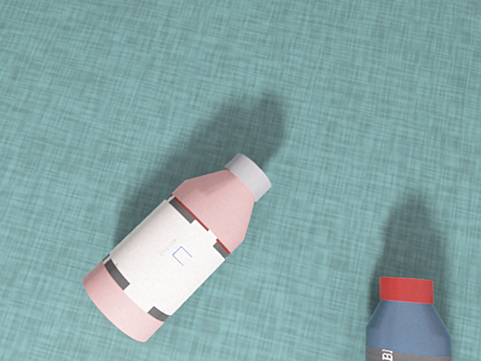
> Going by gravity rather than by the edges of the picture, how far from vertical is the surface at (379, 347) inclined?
~31 deg
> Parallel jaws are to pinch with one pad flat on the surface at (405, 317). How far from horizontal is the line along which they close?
~54 deg
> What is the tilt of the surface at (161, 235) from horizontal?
~16 deg
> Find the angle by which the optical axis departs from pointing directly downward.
~14 deg
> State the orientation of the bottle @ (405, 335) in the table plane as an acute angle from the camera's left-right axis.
~85 deg
